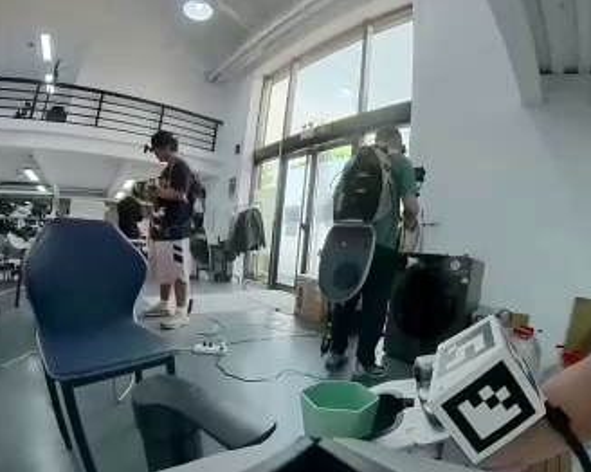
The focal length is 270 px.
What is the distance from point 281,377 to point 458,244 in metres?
2.12

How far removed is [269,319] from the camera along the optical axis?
2764 millimetres

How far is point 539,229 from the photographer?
192.5 cm

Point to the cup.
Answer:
(341, 409)

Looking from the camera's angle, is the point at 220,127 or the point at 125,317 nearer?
the point at 125,317

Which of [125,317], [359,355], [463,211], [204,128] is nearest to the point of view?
[125,317]

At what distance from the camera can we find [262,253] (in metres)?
5.24

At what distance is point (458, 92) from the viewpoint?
259.5cm

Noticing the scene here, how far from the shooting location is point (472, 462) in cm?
13.1

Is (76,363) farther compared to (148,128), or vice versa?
(148,128)

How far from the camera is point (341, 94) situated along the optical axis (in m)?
4.25

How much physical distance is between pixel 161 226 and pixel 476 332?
242.5 cm

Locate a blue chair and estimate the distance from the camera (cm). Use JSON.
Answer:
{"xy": [98, 305], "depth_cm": 86.7}

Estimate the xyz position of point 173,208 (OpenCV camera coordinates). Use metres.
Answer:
(-1.011, -0.262, 2.250)

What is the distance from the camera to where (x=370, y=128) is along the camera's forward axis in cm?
366.8

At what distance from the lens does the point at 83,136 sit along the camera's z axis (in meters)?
4.41

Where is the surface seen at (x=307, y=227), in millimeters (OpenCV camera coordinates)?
(186, -135, 4424)

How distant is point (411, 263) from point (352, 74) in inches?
135.72

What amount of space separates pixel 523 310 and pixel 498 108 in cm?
193.4
